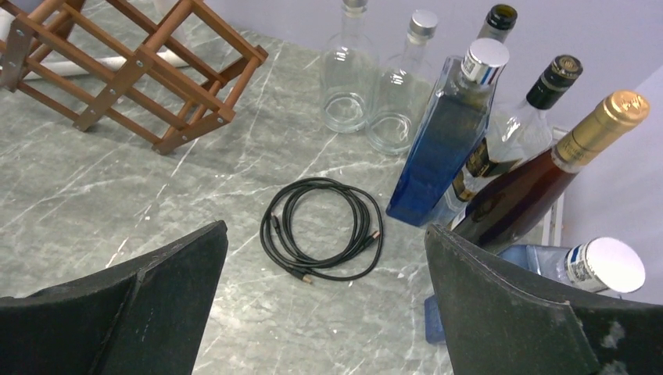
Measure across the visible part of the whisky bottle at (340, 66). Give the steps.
Actual span ≈ 8.7 cm
Endpoints: (320, 66), (378, 66)
Span in pixels = 378 - 320 = 58 px
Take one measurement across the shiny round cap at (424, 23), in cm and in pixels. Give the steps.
Actual span ≈ 3.1 cm
Endpoints: (410, 20), (435, 26)
Span in pixels = √((435 - 410)² + (26 - 20)²) = 26 px
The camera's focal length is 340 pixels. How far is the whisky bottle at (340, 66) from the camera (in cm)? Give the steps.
Depth = focal length · actual span / span in pixels = 340 · 8.7 / 58 = 51.0 cm
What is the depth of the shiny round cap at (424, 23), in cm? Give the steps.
Depth = focal length · actual span / span in pixels = 340 · 3.1 / 26 = 40.5 cm
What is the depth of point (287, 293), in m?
0.482
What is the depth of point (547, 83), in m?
0.331
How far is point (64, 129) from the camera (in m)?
0.596
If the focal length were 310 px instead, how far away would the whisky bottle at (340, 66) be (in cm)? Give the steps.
Depth = focal length · actual span / span in pixels = 310 · 8.7 / 58 = 46.5 cm
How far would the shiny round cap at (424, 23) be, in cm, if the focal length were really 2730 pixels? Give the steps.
Depth = focal length · actual span / span in pixels = 2730 · 3.1 / 26 = 325.5 cm
